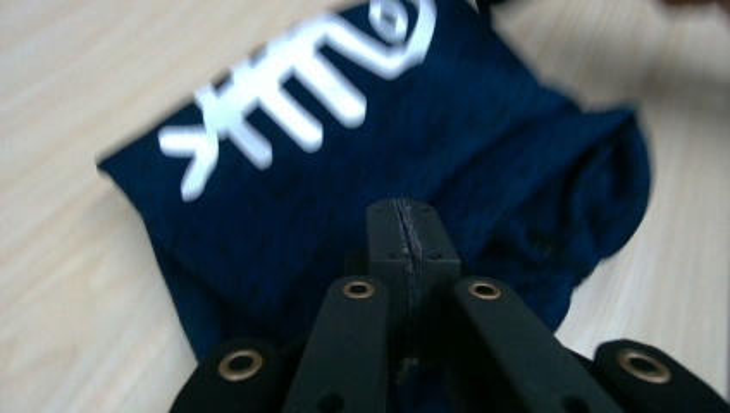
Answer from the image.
Which object has the greater depth, the point at <312, 222> or the point at <365, 296>?
The point at <312, 222>
How far is the point at <117, 238> to the point at <417, 353>? (in cm)
14.8 cm
What's the camera's distance to the point at <117, 238>? (in cm)
16.5 cm
Determine whether the point at <417, 353> or the point at <346, 198> is closer to the camera.
The point at <417, 353>
So how far is the point at <271, 288> from the point at <346, 198>? (in cm)
4.7 cm
How far does the camera sit from the point at <271, 288>? (in cm)
13.6 cm
what is distance of the point at <169, 284> to the camera
(in cm)
15.1 cm
